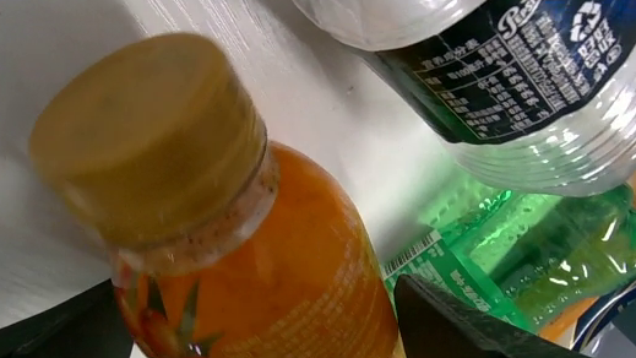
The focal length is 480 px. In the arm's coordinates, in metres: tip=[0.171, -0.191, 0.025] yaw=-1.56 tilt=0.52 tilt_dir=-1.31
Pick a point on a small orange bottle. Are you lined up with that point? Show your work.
Small orange bottle: pixel (256, 293)
Spot straight below the gripper: (265, 278)
Error right in the image ≈ -0.018 m
Error up in the image ≈ 0.040 m (measured in the arm's xy plane; from this camera angle, the point appears below the landing spot)
Image right, in the arm's axes = (cos(yaw), sin(yaw)) = (cos(-1.56), sin(-1.56)) = (0.011, -1.000)
Image up, in the arm's axes = (-sin(yaw), cos(yaw)) = (1.000, 0.011)
Move = error right × image right + error up × image up = -0.018 × (0.011, -1.000) + 0.040 × (1.000, 0.011) = (0.040, 0.018) m
Target = tip + move = (0.171, -0.191) + (0.040, 0.018) = (0.211, -0.173) m
Distance to move = √(0.040² + 0.018²) = 0.044 m
Lined up (within 0.02 m)? 0.044 ≥ 0.02, so no
